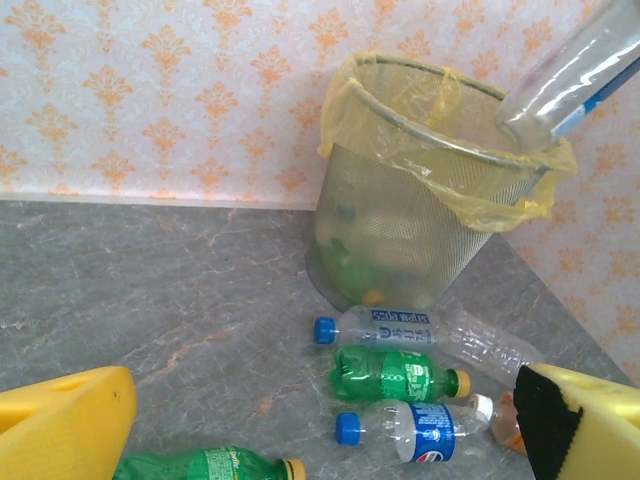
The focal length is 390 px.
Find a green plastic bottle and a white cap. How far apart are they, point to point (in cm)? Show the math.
Green plastic bottle: at (367, 375), depth ≈ 41.9 cm
White cap: at (481, 404), depth ≈ 43.8 cm
Difference in the image plane ≈ 13.7 cm
Depth difference = 43.8 − 41.9 = 1.9 cm
Distance = √(difference in the image plane² + depth difference²) = √(13.7² + 1.9²) = 13.8 cm
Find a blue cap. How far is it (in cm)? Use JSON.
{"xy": [347, 422], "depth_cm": 38.7}
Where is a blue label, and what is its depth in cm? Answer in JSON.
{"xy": [432, 417], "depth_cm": 39.2}
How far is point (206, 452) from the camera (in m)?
0.317
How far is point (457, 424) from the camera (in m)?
0.391
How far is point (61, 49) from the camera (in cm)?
48.0
